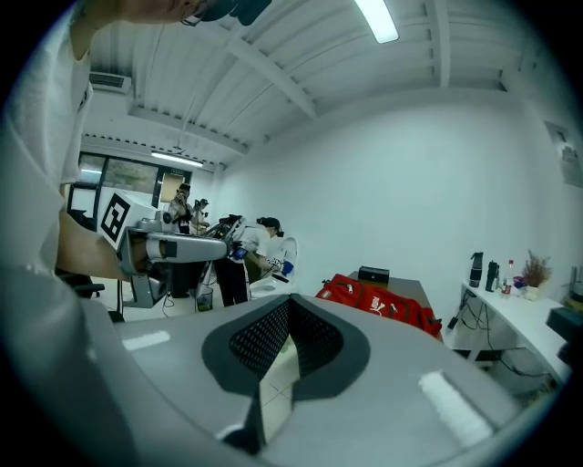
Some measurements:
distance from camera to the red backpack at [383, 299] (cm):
45.0
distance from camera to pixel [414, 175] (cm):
91.2
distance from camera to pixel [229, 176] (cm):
328.0
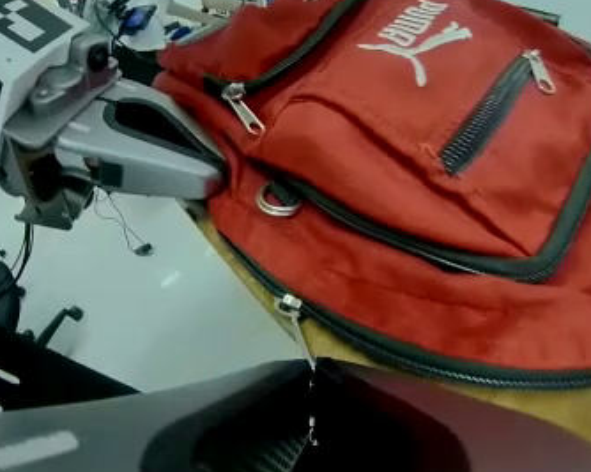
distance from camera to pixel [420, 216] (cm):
11.0
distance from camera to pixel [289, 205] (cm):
17.0
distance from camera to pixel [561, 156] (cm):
9.3
